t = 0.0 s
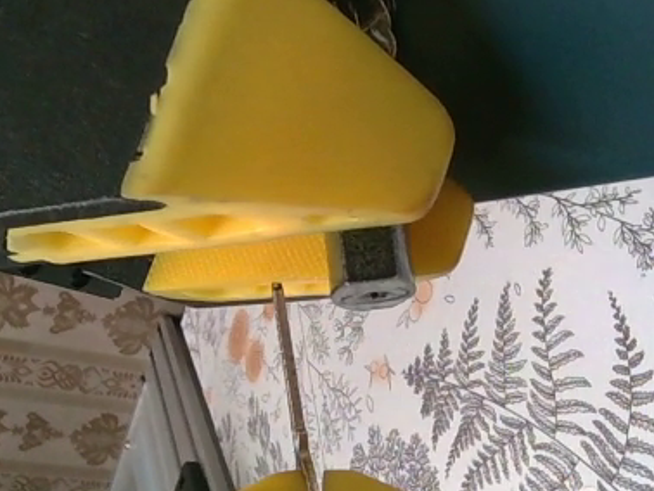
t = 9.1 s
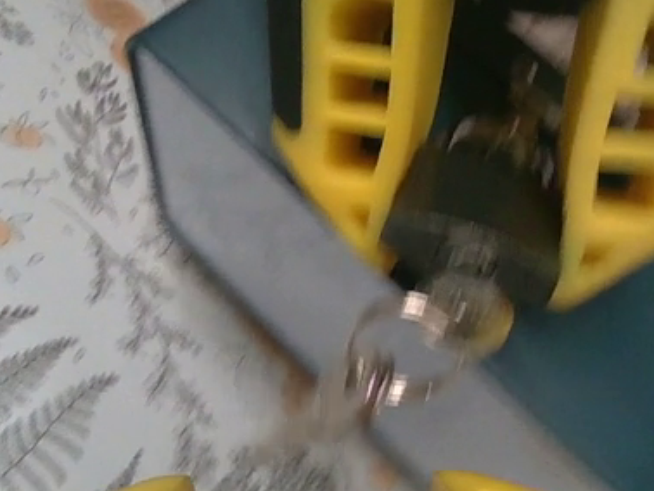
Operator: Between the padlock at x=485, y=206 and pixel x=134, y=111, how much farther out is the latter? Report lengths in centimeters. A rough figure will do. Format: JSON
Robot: {"value_cm": 22}
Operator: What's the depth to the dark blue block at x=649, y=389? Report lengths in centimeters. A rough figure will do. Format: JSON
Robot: {"value_cm": 15}
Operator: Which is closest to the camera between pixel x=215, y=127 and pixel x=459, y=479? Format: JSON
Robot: {"value": "pixel x=459, y=479"}
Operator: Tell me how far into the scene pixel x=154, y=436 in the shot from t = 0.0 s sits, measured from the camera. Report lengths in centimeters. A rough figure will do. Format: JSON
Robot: {"value_cm": 63}
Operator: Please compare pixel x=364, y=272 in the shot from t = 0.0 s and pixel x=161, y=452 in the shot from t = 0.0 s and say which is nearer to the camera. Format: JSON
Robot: {"value": "pixel x=364, y=272 in the shot from t = 0.0 s"}
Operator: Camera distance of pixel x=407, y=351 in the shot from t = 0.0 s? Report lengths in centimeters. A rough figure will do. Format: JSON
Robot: {"value_cm": 30}
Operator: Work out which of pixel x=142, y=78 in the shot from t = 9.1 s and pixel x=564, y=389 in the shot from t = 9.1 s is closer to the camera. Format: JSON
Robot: {"value": "pixel x=564, y=389 in the shot from t = 9.1 s"}
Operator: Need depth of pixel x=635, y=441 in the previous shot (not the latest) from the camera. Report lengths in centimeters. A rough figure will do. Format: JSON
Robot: {"value_cm": 19}
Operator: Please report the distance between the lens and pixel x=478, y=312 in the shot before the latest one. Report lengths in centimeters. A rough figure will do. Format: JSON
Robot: {"value_cm": 26}
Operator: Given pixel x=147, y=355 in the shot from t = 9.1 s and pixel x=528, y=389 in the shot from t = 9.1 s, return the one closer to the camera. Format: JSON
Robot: {"value": "pixel x=528, y=389 in the shot from t = 9.1 s"}
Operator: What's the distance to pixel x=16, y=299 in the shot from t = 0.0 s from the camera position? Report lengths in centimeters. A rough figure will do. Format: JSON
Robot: {"value_cm": 64}
